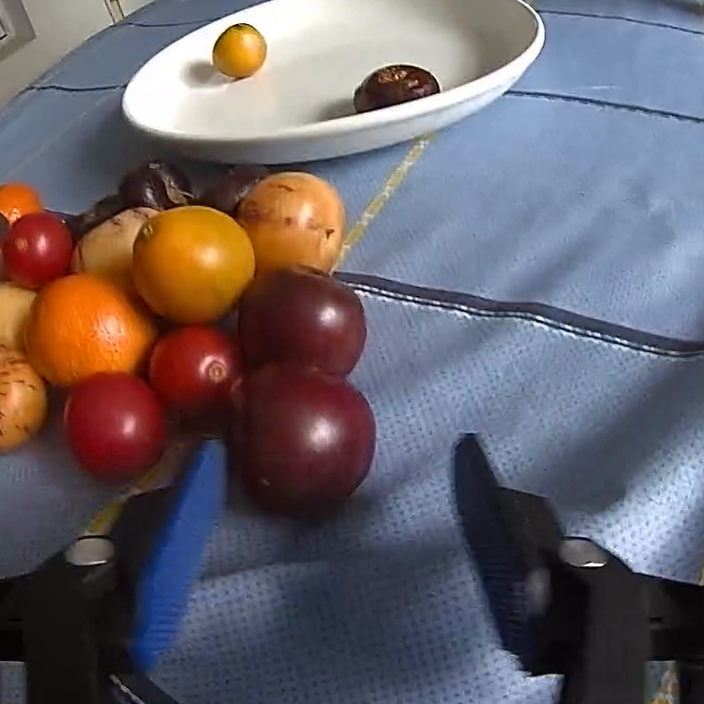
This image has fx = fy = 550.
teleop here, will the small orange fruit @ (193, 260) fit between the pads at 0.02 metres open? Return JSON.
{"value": false}
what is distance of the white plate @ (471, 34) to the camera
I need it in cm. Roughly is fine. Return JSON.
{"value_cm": 33}
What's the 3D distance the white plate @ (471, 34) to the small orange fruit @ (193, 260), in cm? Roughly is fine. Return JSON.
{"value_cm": 27}
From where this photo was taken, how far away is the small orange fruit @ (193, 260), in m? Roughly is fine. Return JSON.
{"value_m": 0.16}
